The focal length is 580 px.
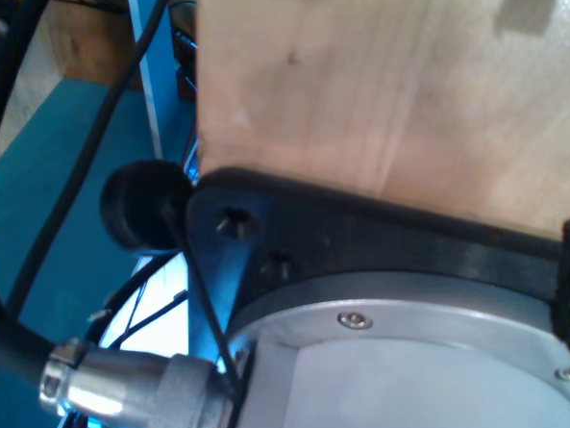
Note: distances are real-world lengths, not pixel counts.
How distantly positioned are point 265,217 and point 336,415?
5.6 cm

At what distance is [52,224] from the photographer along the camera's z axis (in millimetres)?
223

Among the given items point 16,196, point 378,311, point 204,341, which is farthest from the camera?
point 16,196

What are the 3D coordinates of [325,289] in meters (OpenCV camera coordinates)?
(0.010, 0.018, 0.141)

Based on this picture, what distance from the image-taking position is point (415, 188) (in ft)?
0.41

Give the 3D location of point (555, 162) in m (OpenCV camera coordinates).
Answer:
(0.052, -0.010, 0.114)

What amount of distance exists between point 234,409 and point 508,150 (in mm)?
98

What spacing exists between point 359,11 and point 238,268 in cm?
7.6

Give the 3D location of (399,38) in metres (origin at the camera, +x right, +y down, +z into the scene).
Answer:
(0.020, -0.030, 0.101)

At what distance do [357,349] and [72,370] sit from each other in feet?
0.23

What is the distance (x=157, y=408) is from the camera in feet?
0.47

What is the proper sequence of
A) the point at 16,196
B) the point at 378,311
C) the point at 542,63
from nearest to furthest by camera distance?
the point at 542,63, the point at 378,311, the point at 16,196

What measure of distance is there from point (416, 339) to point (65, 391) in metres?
0.09

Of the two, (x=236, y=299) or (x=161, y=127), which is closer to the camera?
(x=236, y=299)

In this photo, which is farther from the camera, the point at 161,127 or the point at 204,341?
the point at 161,127

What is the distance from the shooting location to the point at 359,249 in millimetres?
136

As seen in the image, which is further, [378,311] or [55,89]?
[55,89]

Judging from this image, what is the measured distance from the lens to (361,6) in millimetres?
98

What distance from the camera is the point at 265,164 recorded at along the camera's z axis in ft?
0.42

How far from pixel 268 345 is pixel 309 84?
7.5 centimetres

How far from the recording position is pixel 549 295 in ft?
0.44

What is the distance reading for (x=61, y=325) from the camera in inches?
34.34

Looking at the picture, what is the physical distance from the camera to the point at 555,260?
0.415 feet
